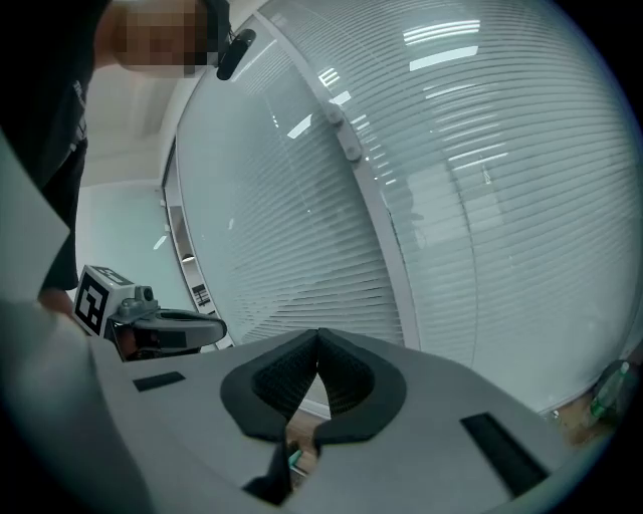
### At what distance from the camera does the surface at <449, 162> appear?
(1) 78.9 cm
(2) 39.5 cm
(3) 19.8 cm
(3)

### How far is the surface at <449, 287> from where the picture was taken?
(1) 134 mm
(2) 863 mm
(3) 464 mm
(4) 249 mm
(4)

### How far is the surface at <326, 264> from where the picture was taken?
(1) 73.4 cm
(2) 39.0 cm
(2)

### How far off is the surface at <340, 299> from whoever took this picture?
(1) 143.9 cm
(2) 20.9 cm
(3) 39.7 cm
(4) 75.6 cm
(3)

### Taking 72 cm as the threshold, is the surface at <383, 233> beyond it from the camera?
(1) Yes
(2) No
(2)

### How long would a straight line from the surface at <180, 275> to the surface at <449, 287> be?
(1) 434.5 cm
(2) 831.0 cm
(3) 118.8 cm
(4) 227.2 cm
(4)

